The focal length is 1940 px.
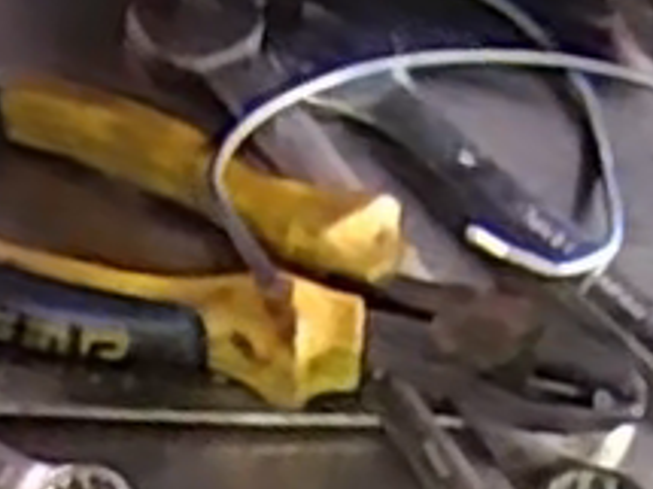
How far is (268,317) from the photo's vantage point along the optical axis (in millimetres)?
352

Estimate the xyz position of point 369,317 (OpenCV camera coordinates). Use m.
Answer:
(0.008, 0.014, 0.360)

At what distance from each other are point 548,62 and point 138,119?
0.10 metres

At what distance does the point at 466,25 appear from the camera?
44.3 cm

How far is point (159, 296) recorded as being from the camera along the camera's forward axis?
35.8 centimetres

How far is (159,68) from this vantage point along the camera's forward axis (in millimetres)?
422

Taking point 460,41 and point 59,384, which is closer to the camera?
point 59,384

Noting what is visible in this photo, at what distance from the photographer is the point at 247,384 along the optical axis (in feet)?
1.18

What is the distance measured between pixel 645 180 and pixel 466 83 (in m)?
0.04

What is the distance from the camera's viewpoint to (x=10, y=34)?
16.84 inches

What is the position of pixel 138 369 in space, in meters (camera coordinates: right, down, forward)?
(-0.035, 0.023, 0.363)

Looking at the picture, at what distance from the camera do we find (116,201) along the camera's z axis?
403 mm

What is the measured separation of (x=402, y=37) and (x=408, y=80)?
0.01 m

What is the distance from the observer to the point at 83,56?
1.421 ft

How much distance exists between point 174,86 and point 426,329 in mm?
94

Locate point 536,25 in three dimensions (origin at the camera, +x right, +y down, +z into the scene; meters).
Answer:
(0.048, -0.050, 0.444)

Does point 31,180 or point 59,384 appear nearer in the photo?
point 59,384

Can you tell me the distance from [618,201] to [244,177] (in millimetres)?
96

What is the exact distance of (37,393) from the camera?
35.9cm
